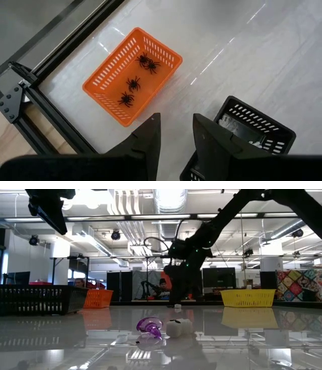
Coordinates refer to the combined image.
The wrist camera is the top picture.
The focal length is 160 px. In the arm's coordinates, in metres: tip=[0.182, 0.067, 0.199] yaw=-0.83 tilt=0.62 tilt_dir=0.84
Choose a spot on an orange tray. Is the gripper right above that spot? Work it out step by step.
Orange tray: pixel (112, 75)
Spot straight below the gripper: (176, 131)
Gap right in the image ≈ -0.125 m
Gap up in the image ≈ 0.108 m
Image right, in the arm's axes = (cos(yaw), sin(yaw)) = (cos(-0.83), sin(-0.83)) = (0.675, -0.738)
Image up, in the arm's axes = (-sin(yaw), cos(yaw)) = (0.738, 0.675)
Move = gap right × image right + gap up × image up = -0.125 × (0.675, -0.738) + 0.108 × (0.738, 0.675) = (-0.005, 0.165) m
Target = tip + move = (0.182, 0.067) + (-0.005, 0.165) = (0.177, 0.232) m
Distance to move = √((-0.005)² + 0.165²) = 0.165 m
Lined up (within 0.02 m)? 0.165 ≥ 0.02, so no
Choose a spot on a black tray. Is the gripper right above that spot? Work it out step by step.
Black tray: pixel (261, 126)
Spot straight below the gripper: (176, 131)
Gap right in the image ≈ 0.145 m
Gap up in the image ≈ 0.007 m
Image right, in the arm's axes = (cos(yaw), sin(yaw)) = (cos(-0.83), sin(-0.83)) = (0.675, -0.738)
Image up, in the arm's axes = (-sin(yaw), cos(yaw)) = (0.738, 0.675)
Move = gap right × image right + gap up × image up = 0.145 × (0.675, -0.738) + 0.007 × (0.738, 0.675) = (0.103, -0.102) m
Target = tip + move = (0.182, 0.067) + (0.103, -0.102) = (0.285, -0.035) m
Distance to move = √(0.103² + (-0.102)²) = 0.145 m
Lined up (within 0.02 m)? 0.145 ≥ 0.02, so no
